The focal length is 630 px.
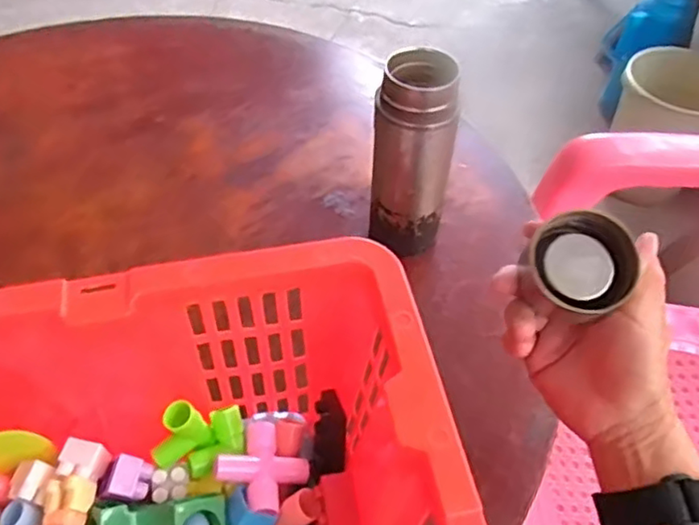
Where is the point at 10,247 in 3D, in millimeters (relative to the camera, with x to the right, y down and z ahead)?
(-301, -13, 556)

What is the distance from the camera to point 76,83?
2.318ft

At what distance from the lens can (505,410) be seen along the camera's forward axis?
472 millimetres

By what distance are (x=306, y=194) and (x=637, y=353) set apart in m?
0.352

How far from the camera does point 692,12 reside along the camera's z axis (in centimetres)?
127.2

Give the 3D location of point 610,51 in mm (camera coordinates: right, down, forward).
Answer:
(569, -458, 1364)

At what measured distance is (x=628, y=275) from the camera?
353 millimetres

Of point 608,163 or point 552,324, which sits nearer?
point 552,324

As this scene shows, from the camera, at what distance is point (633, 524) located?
33.0 centimetres

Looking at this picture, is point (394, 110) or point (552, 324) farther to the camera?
point (394, 110)

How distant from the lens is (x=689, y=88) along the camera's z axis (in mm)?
1155

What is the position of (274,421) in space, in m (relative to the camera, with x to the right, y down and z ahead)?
(-0.050, 0.106, 0.416)

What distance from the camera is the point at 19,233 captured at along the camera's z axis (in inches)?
22.24

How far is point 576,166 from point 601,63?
1.022 m

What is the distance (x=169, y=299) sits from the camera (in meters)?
0.344

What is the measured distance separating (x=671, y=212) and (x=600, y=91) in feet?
1.160

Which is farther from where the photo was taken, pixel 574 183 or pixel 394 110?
pixel 574 183

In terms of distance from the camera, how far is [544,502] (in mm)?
584

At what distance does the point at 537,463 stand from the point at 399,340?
7.46 inches

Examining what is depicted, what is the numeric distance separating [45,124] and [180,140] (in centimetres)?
14.6

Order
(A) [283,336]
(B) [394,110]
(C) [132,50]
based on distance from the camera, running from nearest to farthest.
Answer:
(A) [283,336] → (B) [394,110] → (C) [132,50]

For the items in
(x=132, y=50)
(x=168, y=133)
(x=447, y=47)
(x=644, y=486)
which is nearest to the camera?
(x=644, y=486)

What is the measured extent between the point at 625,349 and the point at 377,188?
0.241 meters
